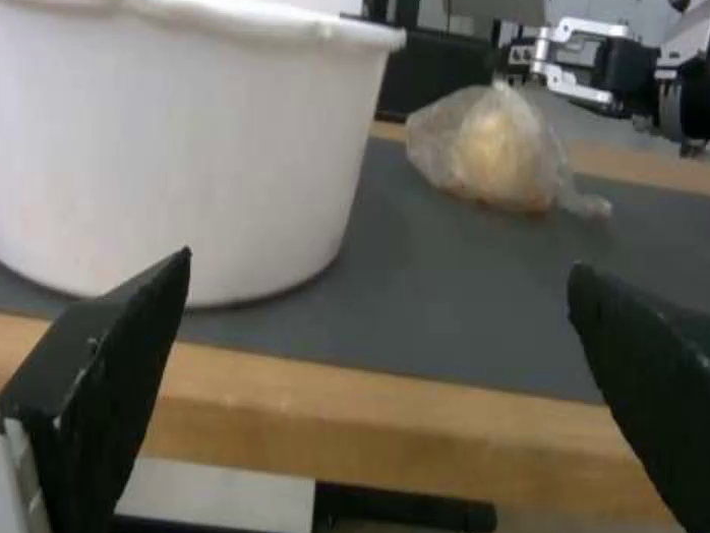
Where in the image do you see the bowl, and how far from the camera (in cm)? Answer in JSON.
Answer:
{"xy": [146, 116], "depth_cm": 17.6}

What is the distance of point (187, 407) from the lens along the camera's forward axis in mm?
187

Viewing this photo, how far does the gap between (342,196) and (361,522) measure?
1081mm

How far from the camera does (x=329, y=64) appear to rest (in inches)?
7.93

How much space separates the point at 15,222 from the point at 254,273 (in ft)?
0.330

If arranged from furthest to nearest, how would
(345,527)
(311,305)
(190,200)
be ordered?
(345,527) → (311,305) → (190,200)

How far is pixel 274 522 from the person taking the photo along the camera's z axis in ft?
3.643

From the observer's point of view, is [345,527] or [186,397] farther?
[345,527]

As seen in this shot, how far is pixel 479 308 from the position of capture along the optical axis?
272 mm

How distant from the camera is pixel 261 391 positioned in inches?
7.67

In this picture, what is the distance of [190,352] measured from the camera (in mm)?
203

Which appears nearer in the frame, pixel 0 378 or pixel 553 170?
pixel 0 378

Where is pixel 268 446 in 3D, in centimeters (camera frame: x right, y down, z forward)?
(-3.4, 5.3, 19.3)

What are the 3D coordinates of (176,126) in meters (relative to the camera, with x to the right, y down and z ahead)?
(-0.066, -0.039, 0.181)

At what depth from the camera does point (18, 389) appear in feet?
0.264

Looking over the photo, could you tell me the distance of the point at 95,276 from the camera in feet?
0.671

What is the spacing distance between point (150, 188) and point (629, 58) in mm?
282
